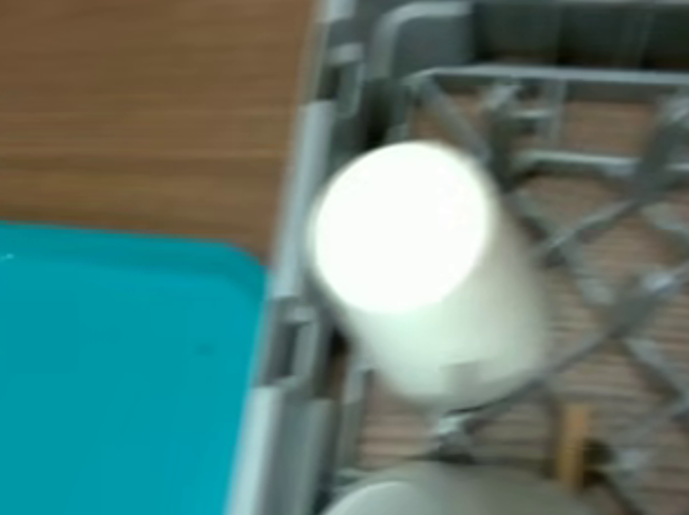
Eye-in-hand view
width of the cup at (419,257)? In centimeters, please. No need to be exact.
6 cm.

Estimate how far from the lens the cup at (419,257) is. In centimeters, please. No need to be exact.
22 cm.

